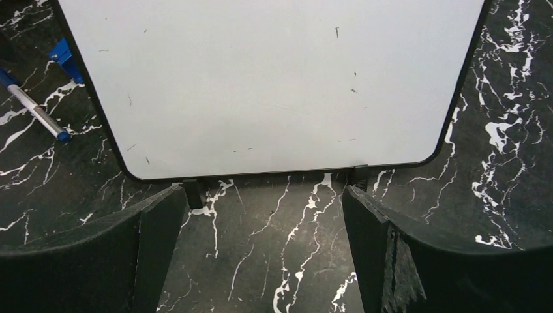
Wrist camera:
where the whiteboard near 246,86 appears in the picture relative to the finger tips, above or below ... above
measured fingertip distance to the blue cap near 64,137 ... 0.26 m
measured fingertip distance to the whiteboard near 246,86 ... 0.10 m
